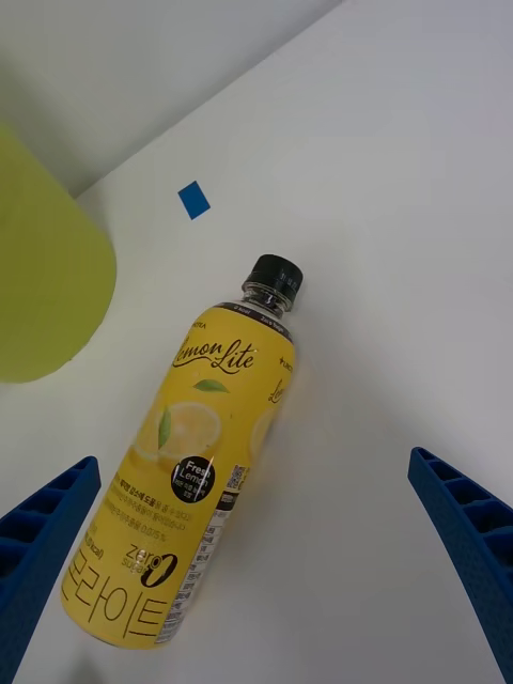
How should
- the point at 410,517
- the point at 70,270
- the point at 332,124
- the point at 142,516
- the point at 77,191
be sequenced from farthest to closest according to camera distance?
the point at 77,191 → the point at 332,124 → the point at 70,270 → the point at 410,517 → the point at 142,516

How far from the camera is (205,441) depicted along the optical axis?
0.200 m

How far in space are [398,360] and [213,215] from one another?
0.188 metres

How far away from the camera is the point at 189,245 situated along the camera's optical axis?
0.334m

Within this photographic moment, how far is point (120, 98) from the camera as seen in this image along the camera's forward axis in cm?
36.2

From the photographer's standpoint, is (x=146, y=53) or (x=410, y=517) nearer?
(x=410, y=517)

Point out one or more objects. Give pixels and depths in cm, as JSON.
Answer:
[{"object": "black cap", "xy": [276, 276], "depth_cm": 23.9}, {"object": "lime plastic bin", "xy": [48, 279], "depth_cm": 27.9}]

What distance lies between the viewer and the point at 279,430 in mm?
252

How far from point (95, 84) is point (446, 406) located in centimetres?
36.3

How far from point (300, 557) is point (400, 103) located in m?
0.326

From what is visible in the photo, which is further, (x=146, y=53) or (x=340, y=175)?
(x=146, y=53)

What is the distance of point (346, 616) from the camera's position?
205 millimetres

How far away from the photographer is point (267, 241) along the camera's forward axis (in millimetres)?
310

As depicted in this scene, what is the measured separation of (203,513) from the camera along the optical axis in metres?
0.198

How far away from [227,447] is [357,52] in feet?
1.155

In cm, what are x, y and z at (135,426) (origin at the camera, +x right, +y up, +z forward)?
(-8.2, -5.7, 28.6)

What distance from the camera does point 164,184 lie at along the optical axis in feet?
1.218

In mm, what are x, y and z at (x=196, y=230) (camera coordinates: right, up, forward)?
(-47, 91, 338)
